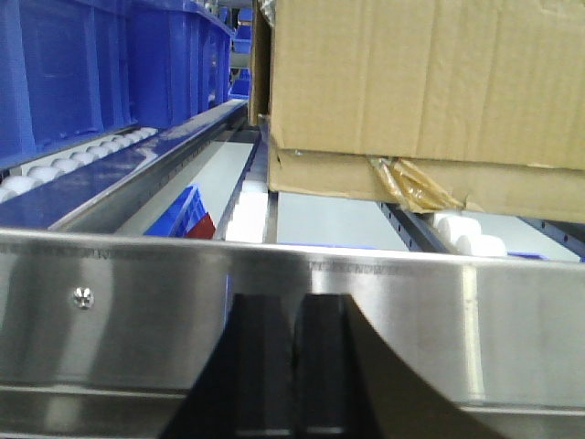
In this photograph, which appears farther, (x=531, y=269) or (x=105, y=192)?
(x=105, y=192)

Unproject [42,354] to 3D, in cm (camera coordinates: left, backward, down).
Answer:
(9.4, -17.3, 5.7)

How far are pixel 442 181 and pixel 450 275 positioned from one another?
0.168 metres

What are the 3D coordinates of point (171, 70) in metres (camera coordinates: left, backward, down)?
(0.166, -0.632, -0.185)

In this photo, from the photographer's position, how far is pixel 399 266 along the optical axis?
18.0 centimetres

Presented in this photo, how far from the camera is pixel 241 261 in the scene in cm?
17.5

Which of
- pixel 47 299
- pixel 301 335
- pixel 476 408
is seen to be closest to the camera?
pixel 301 335

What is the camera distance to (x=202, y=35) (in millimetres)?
701

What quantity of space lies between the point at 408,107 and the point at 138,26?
43.7cm

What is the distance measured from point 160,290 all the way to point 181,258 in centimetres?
1.5

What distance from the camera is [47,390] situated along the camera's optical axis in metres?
0.176

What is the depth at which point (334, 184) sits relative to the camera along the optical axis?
350mm

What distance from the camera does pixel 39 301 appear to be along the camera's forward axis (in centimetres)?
17.1

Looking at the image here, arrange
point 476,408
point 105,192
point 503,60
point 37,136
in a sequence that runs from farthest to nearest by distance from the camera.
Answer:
point 37,136 > point 503,60 > point 105,192 > point 476,408

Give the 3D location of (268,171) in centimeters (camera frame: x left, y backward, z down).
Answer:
(1.8, -35.4, -2.6)

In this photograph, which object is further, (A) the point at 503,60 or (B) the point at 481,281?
(A) the point at 503,60

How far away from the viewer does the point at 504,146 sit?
1.053 ft

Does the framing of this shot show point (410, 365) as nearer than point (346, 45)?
Yes

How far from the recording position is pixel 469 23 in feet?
0.996

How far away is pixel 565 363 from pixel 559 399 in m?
0.016

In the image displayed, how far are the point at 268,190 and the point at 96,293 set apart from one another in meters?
0.205

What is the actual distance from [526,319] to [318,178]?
19.1 centimetres

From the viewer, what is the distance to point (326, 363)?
0.284 feet
